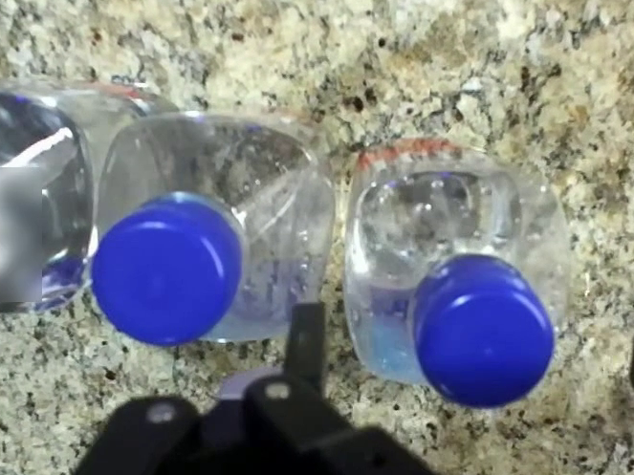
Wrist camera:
Query: What distance is the end bottle located at column 409, row 213 from the camera at (cm)? Leave out the unit.
Result: 18.6
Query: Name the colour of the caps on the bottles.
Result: Bright blue.
Query: How much distance separates the camera from the granite counter located at column 602, row 52 (cm)? Leave out the unit.
Result: 30.4
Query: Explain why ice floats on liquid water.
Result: Ice is less dense than liquid water because its molecules are spaced farther apart when frozen.
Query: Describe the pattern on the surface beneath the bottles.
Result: It is speckled with irregular beige, brown, grey and black flecks.
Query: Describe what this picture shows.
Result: Clear plastic bottles, two of them with visible blue caps, sit in a row on a speckled stone surface, with part of a dark gripper at the bottom of the view.
